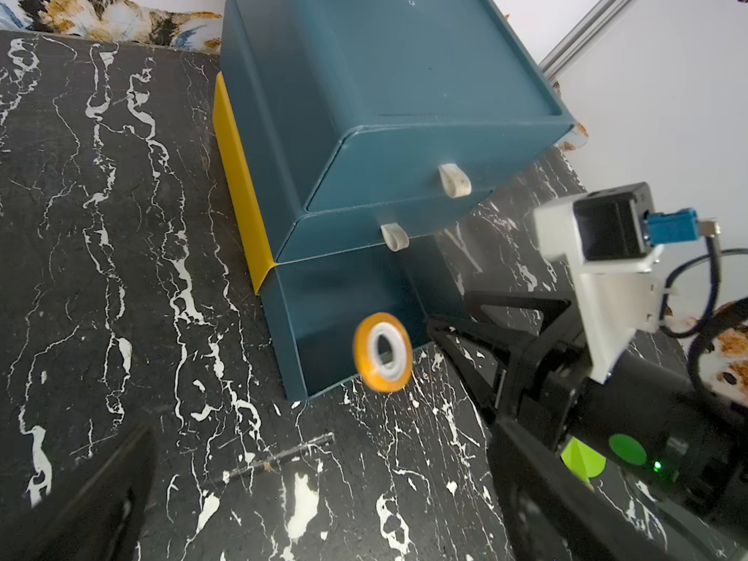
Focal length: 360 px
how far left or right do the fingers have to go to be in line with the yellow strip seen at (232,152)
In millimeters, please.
Just about 89 mm to the left.

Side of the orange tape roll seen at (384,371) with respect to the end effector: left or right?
The orange tape roll seen at (384,371)? right.

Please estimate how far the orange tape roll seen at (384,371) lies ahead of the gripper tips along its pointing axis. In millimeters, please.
146 mm or so.

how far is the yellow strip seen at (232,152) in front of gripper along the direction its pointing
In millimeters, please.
Still 276 mm.

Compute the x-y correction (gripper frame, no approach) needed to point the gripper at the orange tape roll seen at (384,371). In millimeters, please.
Move 47 mm to the right and 125 mm down.

